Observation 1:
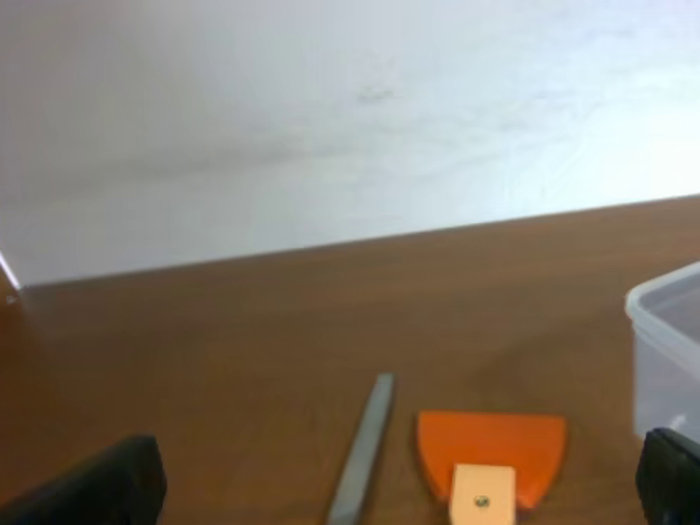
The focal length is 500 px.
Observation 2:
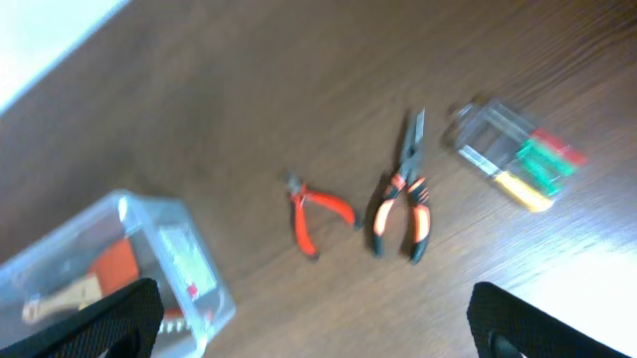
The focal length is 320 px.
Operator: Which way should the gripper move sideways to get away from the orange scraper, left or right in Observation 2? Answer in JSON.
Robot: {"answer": "right"}
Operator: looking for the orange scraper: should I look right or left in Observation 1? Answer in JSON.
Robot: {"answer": "right"}
